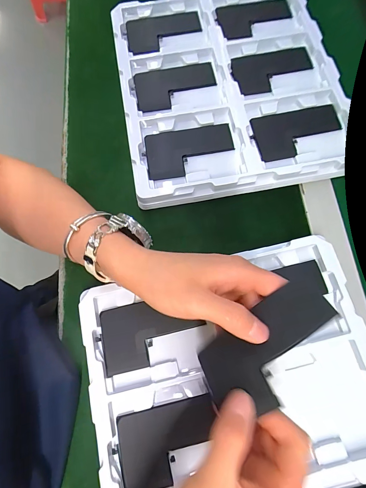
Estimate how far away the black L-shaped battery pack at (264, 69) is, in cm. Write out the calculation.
Edges: (233, 78), (312, 65)
Actual size ≈ 10.6 cm
Size in pixels = √((312 - 233)² + (78 - 65)²) = 80 px
Focal length ≈ 280 px
Depth = focal length × actual size / size in pixels = 280 × 10.6 / 80 = 37.1 cm
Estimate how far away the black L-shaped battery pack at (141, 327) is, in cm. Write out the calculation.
Edges: (102, 348), (205, 322)
Actual size ≈ 11.0 cm
Size in pixels = √((205 - 102)² + (348 - 322)²) = 106 px
Depth = focal length × actual size / size in pixels = 280 × 11.0 / 106 = 29.1 cm
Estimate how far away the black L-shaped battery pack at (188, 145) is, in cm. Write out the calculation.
Edges: (146, 158), (234, 145)
Actual size ≈ 10.8 cm
Size in pixels = √((234 - 146)² + (158 - 145)²) = 89 px
Depth = focal length × actual size / size in pixels = 280 × 10.8 / 89 = 34.0 cm
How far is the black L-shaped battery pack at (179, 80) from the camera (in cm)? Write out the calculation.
Edges: (135, 93), (215, 81)
Actual size ≈ 10.6 cm
Size in pixels = √((215 - 135)² + (93 - 81)²) = 81 px
Depth = focal length × actual size / size in pixels = 280 × 10.6 / 81 = 36.6 cm
